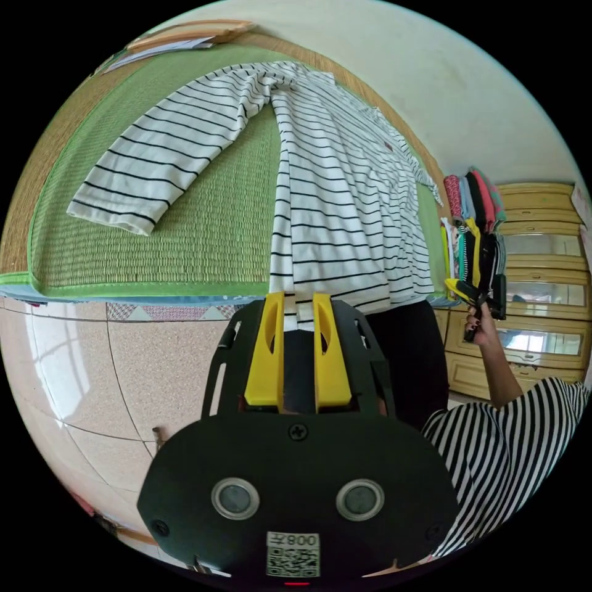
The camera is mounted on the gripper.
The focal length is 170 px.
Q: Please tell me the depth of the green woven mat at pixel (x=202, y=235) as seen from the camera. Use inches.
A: 7 in.
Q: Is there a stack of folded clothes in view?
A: Yes, on the right.
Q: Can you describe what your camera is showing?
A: A white garment with dark stripes is spread on a green woven mat in front of a gripper with yellow jaws, while a person in a striped top holds another yellow and black device near some folded clothes.
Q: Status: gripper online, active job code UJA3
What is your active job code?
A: My active job code is UJA3.
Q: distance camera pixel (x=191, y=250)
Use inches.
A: 7 in.
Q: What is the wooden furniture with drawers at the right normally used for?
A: It is normally used for storing clothes and other household items.
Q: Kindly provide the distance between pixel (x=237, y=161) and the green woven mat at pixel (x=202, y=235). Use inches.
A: 5 in.
